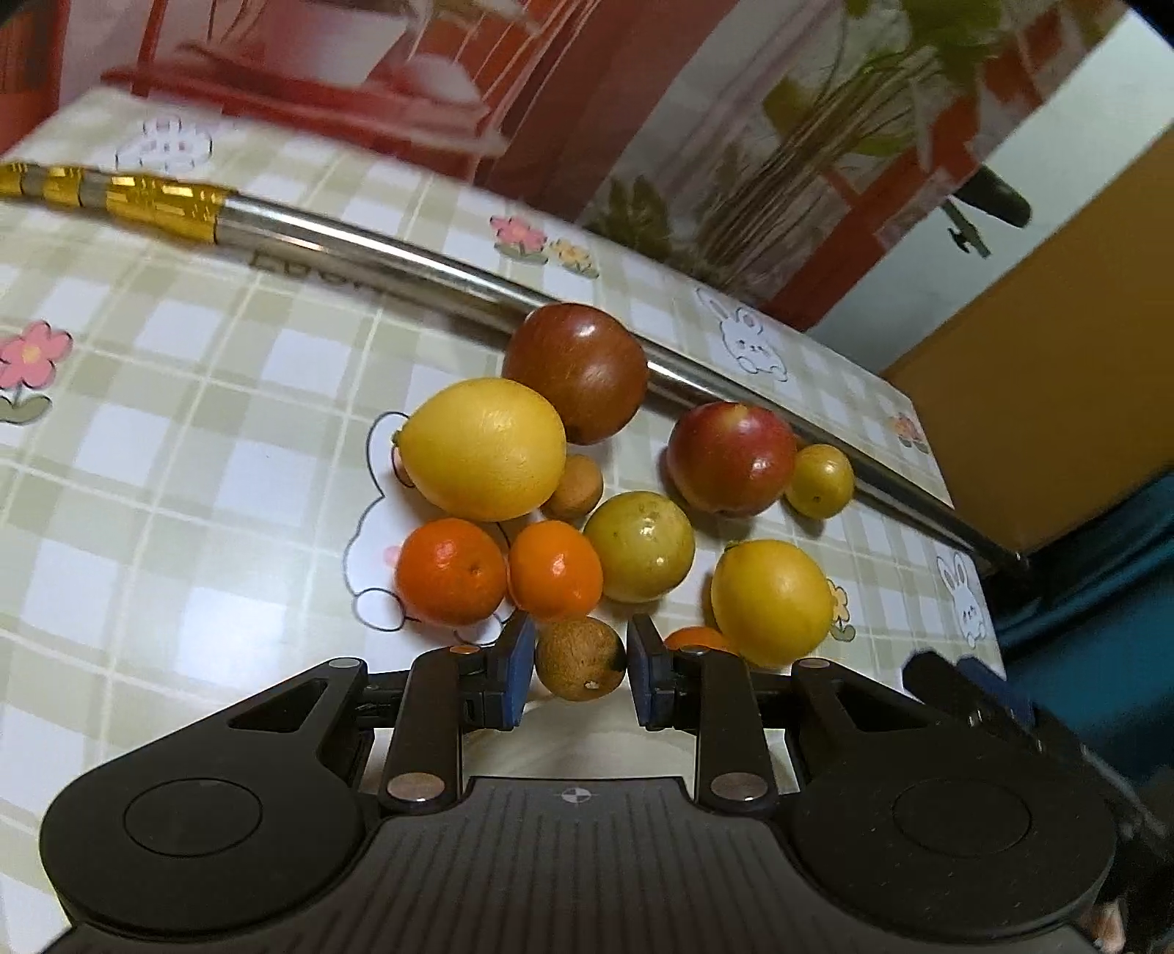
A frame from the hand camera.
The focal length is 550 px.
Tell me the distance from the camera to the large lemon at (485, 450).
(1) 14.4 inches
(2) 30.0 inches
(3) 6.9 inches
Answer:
(3)
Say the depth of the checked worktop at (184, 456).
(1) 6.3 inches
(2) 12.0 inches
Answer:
(1)
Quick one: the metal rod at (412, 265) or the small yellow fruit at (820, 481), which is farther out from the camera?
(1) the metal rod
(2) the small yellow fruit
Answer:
(2)
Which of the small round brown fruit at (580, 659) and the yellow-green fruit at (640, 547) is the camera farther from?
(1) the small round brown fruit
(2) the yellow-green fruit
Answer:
(2)
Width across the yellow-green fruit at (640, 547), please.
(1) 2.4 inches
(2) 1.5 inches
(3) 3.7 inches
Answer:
(2)
